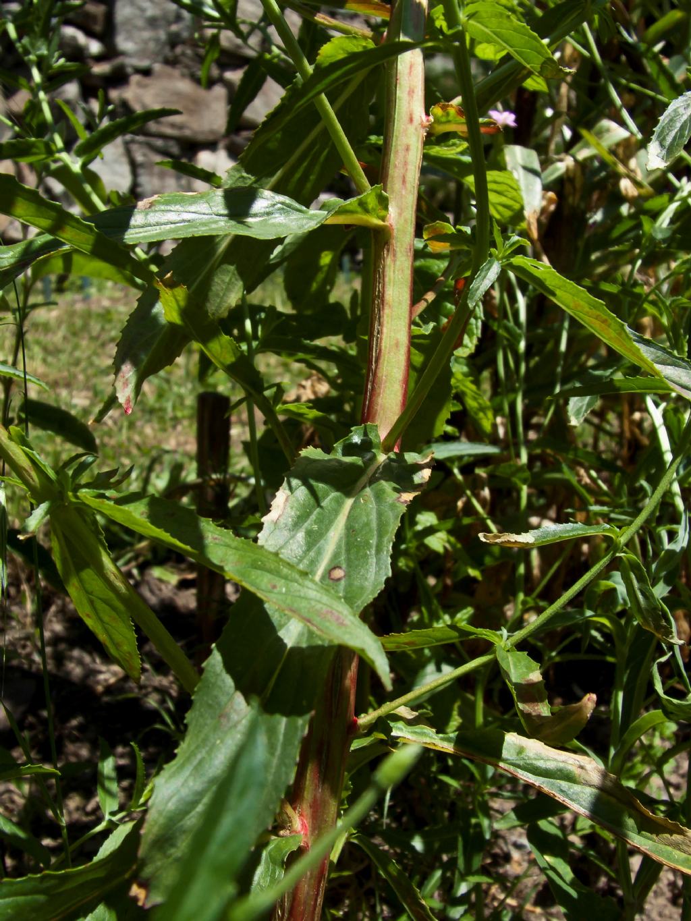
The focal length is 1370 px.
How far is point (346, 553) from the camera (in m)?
0.328
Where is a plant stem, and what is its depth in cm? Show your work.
Pixel: (378, 413)
Opposite edges: (307, 915), (423, 0)
Size in the image = sqrt((423 - 307)^2 + (915 - 0)^2) = 922 px
Physical size ≈ 24.3 cm
Depth = focal length * physical size / size in the image = 1370 * 24.3 / 922 = 36.1 cm
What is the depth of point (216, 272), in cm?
39.6
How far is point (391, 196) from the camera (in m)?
0.364
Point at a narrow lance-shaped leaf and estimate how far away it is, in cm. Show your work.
Pixel: (272, 677)
Opposite edges: (169, 909), (375, 430)
Size in the image = sqrt((375 - 169)^2 + (909 - 430)^2) = 521 px
Physical size ≈ 11.7 cm
Depth = focal length * physical size / size in the image = 1370 * 11.7 / 521 = 30.8 cm
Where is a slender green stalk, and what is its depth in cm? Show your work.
Pixel: (40, 598)
Opposite edges: (17, 294), (67, 865)
Size in the image = sqrt((67 - 17)^2 + (865 - 294)^2) = 573 px
Physical size ≈ 16.7 cm
Depth = focal length * physical size / size in the image = 1370 * 16.7 / 573 = 39.9 cm
